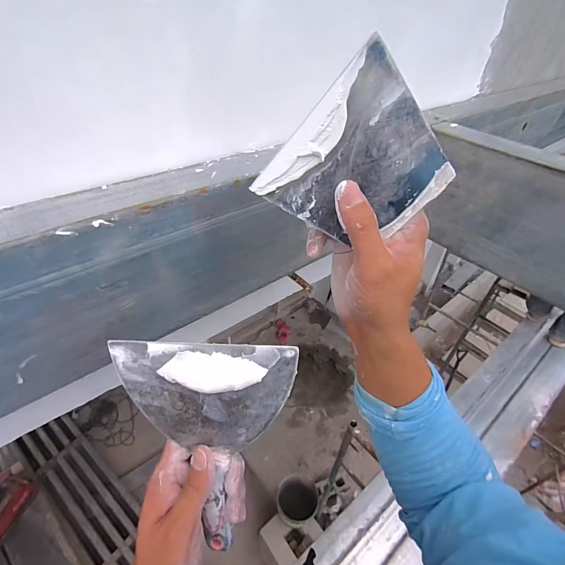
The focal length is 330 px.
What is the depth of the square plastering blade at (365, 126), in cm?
21.4
